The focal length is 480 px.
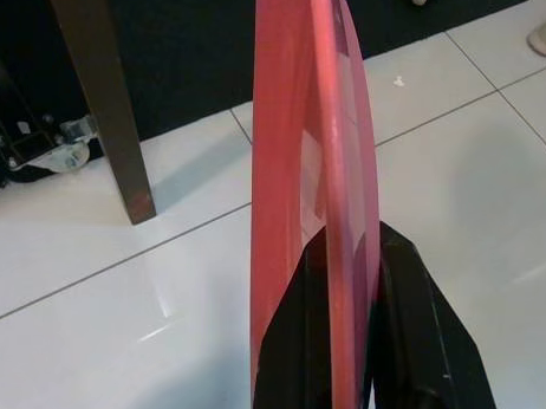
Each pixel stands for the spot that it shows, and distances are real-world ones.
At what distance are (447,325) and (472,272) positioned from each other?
0.79 meters

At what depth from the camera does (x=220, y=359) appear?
0.70 metres

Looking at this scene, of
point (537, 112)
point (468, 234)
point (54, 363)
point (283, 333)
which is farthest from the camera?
point (537, 112)

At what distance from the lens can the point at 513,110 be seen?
0.96 meters

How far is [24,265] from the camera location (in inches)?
28.38

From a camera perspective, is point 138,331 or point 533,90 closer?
point 138,331

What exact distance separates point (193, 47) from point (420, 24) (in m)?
0.51

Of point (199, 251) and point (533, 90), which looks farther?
point (533, 90)

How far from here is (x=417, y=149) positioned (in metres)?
0.89

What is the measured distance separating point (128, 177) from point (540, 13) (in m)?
1.07

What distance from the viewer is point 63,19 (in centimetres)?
38.1

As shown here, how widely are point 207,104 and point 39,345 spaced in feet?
1.54

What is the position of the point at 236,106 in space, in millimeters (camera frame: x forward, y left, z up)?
(883, 66, 183)

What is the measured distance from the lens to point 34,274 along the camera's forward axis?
2.350ft

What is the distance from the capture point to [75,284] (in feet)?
2.35

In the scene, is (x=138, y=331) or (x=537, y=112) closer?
(x=138, y=331)

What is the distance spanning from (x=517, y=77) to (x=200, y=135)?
27.72 inches

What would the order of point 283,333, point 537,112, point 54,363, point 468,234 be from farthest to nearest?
point 537,112 > point 468,234 > point 54,363 > point 283,333

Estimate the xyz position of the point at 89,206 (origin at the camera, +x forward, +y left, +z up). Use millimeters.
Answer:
(769, 291, -2)

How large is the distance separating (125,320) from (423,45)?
0.81m

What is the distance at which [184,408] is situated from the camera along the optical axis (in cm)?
66.5

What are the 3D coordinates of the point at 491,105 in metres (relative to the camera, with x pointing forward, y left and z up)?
(0.955, -0.457, 0.207)

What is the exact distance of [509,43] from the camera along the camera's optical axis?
41.25 inches
